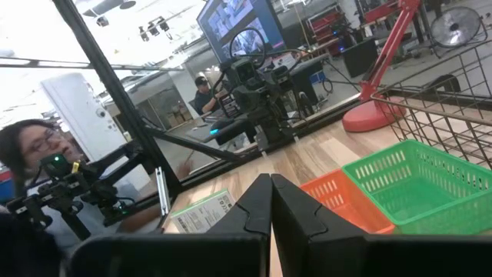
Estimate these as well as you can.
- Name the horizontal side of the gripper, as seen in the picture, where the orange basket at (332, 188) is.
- right
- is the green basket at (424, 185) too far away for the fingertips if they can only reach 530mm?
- no
